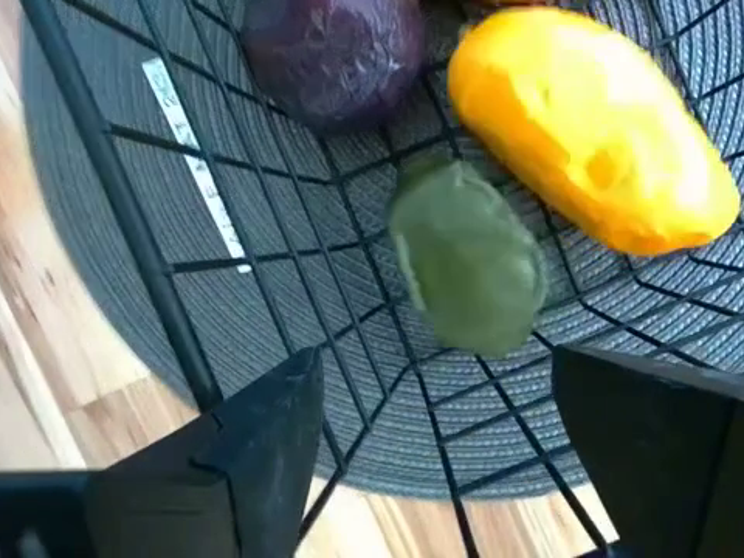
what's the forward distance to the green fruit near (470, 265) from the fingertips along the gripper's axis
Looking down the gripper's axis, the fingertips are behind the green fruit near (470, 265) by 0.069 m.
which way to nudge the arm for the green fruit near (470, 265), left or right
Relative to the gripper, the green fruit near (470, 265) is on the right.
